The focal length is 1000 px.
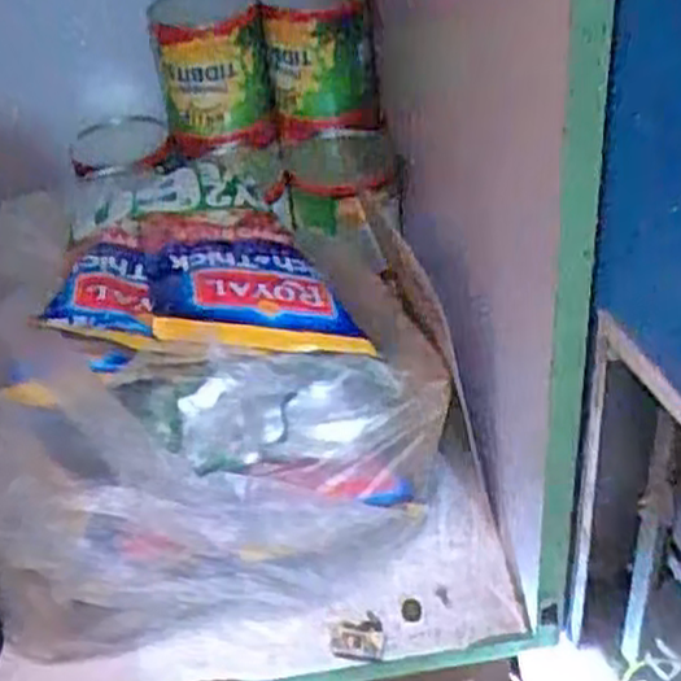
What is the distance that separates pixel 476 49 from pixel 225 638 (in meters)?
0.509

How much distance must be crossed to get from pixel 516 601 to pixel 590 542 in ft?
0.306

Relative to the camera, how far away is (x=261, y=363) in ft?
2.150

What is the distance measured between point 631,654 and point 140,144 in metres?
0.723

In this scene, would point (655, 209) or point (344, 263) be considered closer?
point (655, 209)

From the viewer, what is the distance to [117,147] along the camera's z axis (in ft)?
3.562

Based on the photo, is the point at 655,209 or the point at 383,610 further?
the point at 383,610

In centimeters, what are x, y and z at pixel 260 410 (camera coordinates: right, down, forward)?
(-5.3, 4.6, 65.6)

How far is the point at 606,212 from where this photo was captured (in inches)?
17.79

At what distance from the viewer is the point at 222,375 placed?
642mm

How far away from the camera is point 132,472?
1.970 ft

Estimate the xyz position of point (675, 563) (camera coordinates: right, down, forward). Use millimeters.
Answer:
(181, 121, 546)

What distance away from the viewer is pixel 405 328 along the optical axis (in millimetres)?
694

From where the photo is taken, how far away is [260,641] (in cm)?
65.6

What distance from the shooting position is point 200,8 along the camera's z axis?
3.583ft

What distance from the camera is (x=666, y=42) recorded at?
0.398 meters

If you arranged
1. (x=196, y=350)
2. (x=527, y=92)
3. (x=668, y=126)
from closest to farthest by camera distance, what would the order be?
(x=668, y=126) → (x=196, y=350) → (x=527, y=92)

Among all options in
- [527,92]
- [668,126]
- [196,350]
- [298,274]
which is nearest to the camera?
[668,126]

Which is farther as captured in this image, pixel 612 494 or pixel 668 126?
pixel 612 494

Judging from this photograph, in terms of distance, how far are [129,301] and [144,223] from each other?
124 mm

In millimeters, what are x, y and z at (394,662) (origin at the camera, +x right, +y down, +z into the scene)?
(34, 203, 630)

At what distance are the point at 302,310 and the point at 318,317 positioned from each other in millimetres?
12

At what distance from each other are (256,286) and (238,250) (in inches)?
2.08
